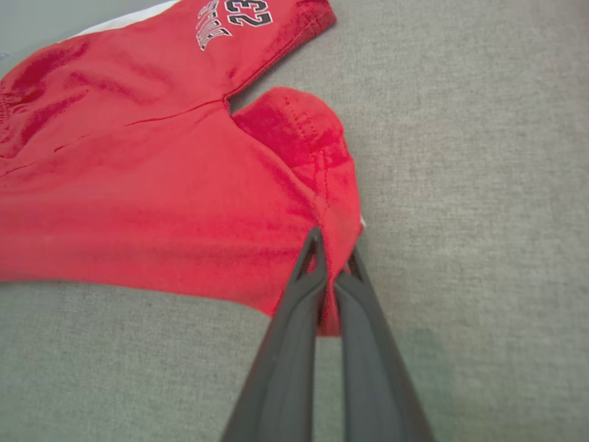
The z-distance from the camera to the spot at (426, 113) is 14.1 cm.
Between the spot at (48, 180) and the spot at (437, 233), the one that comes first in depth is the spot at (437, 233).
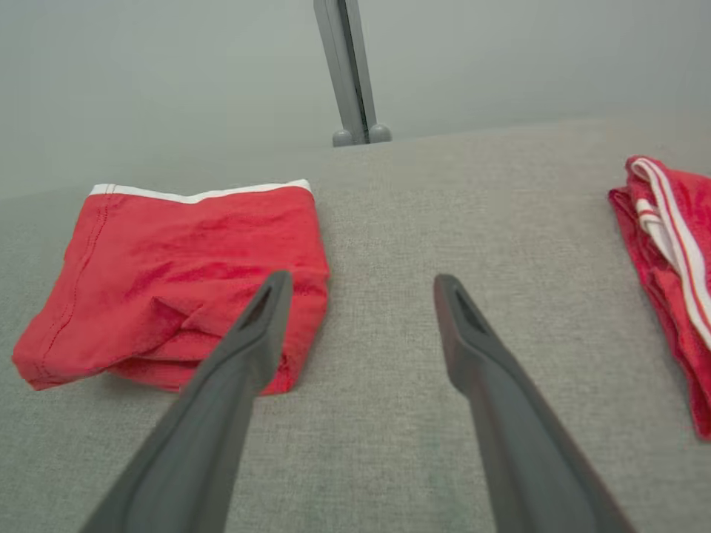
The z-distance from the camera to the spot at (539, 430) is 6.0 cm.
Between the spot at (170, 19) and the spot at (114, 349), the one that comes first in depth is the spot at (114, 349).
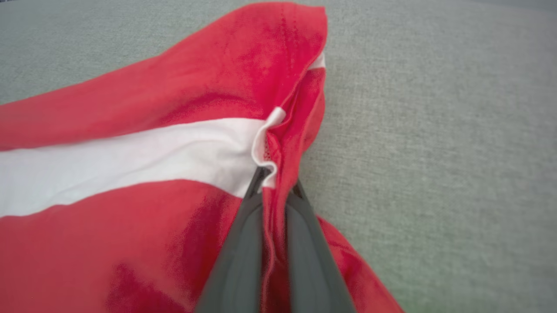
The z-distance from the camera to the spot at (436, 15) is 13.9 cm.
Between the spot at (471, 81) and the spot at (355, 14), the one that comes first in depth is the spot at (471, 81).
